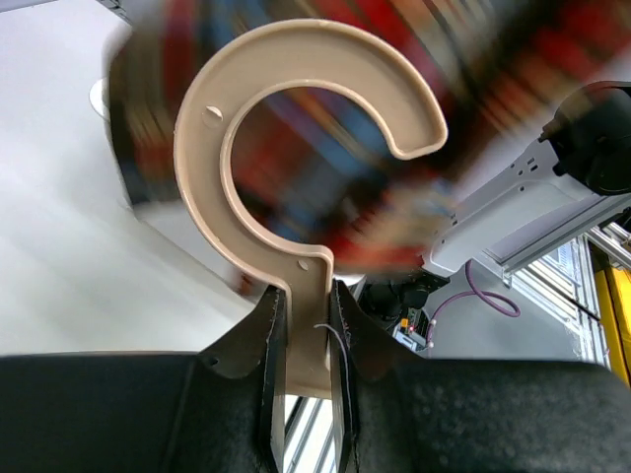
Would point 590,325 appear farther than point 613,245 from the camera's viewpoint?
No

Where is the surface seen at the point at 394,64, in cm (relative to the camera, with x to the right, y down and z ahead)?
(2.0, -4.5, 9.8)

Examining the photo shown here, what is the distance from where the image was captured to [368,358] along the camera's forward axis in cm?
7.5

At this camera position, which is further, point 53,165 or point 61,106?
point 61,106

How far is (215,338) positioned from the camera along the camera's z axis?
1.557 ft

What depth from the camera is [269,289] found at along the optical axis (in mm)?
129

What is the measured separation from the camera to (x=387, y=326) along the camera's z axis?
1.915 ft

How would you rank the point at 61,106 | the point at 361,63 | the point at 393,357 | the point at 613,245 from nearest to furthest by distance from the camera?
the point at 393,357
the point at 361,63
the point at 61,106
the point at 613,245

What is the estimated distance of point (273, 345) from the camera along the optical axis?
3.37 inches

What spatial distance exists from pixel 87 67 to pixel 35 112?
13.9 cm

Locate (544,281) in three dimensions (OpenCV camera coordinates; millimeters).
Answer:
(528, 96, 884)

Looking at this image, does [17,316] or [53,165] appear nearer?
[17,316]

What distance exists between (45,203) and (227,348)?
509 millimetres

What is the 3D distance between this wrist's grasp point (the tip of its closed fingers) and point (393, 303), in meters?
0.439

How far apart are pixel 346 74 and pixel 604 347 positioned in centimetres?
101.6

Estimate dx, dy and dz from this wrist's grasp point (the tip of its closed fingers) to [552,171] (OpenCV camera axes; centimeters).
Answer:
(22.9, -8.5, 21.8)

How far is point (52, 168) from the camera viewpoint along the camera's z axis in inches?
19.76

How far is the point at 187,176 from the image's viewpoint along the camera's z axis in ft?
0.380

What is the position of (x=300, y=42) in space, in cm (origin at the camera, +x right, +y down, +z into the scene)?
(-0.4, -5.1, 9.9)

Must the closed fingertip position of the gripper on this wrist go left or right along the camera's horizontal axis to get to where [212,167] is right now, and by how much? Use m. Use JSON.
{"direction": "left", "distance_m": 0.029}

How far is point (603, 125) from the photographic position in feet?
1.091

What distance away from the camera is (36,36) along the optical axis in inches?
24.26

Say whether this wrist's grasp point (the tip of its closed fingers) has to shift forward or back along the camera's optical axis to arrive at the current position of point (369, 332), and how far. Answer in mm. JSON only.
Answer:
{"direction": "back", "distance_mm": 57}

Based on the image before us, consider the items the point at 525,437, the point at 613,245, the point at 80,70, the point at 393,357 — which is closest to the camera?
the point at 525,437

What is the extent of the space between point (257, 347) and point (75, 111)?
25.01 inches

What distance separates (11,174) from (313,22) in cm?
53.7

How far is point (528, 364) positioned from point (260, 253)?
97mm
